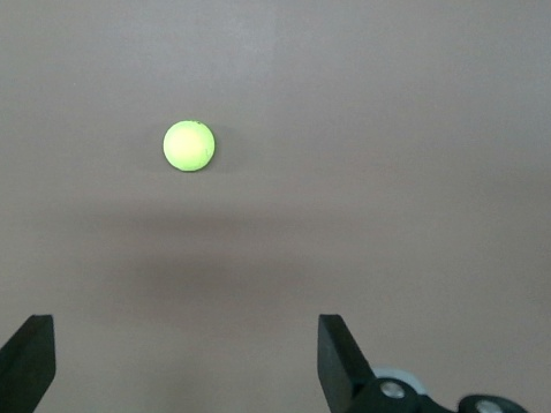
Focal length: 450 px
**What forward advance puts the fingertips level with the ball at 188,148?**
38.9cm

